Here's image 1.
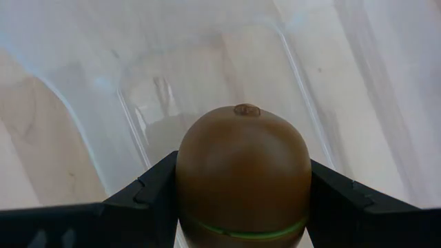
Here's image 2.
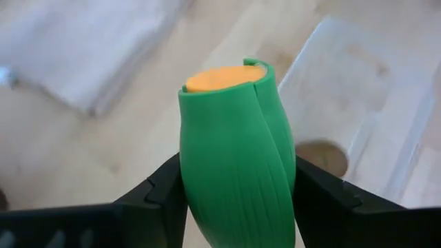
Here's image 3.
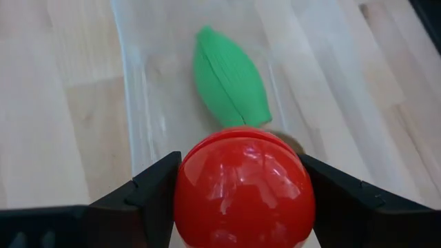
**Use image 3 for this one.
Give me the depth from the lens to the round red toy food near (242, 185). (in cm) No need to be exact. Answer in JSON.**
{"value_cm": 7}

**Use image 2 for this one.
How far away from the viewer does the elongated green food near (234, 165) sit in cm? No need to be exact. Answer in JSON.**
{"value_cm": 6}

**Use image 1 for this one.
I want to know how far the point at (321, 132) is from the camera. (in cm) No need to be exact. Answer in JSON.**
{"value_cm": 16}

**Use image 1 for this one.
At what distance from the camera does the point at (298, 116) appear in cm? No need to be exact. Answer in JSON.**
{"value_cm": 15}

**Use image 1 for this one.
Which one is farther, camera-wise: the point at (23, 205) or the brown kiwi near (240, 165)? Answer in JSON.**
{"value": "point at (23, 205)"}

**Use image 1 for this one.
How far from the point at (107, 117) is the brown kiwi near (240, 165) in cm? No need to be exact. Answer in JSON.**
{"value_cm": 10}

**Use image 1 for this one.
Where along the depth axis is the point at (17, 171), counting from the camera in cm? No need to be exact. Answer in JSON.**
{"value_cm": 12}

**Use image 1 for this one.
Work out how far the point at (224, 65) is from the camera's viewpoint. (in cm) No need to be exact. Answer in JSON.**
{"value_cm": 15}

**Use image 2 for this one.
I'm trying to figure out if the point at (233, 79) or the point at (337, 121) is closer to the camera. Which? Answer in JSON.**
{"value": "point at (233, 79)"}

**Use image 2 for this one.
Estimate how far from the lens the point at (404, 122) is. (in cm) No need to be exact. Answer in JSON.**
{"value_cm": 31}

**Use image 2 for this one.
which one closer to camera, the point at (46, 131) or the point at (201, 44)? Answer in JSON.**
{"value": "point at (46, 131)"}

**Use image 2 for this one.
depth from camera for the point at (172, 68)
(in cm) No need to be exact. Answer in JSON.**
{"value_cm": 28}

